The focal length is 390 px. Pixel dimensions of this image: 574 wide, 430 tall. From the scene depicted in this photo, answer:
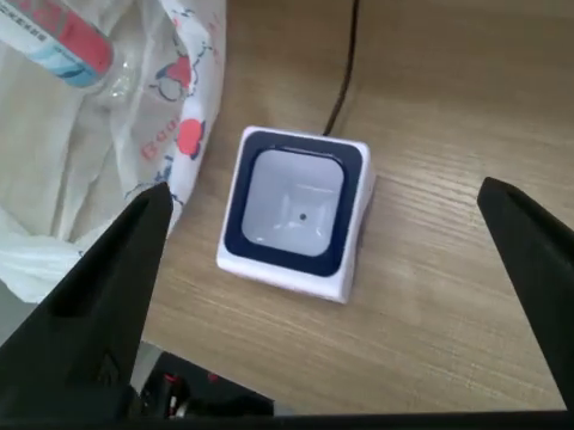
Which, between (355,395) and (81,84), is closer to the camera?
(355,395)

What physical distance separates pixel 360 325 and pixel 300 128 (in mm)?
175

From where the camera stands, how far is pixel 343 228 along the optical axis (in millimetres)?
258

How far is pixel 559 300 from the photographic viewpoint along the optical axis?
0.082 meters

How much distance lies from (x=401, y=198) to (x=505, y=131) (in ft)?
0.321

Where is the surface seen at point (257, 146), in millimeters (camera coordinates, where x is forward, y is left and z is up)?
(277, 21, 49)

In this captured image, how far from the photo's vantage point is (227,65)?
1.246ft

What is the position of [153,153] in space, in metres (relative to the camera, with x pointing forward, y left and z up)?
(0.372, 0.126, 0.058)

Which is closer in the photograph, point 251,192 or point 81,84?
point 251,192

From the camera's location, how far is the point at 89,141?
386 mm

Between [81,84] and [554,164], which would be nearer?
[554,164]

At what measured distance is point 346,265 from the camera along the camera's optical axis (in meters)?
0.256

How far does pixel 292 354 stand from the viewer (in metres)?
0.310

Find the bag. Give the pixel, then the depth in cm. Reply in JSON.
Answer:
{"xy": [42, 167], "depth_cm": 37.8}

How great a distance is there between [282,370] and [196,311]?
0.290ft

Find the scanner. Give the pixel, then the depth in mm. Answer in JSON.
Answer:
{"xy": [294, 215], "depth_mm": 268}

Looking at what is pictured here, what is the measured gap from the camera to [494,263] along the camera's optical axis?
290 mm

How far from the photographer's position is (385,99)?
1.101ft

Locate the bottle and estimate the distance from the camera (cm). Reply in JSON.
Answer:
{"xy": [42, 35], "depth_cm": 29.4}

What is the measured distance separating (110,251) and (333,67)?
31.0cm
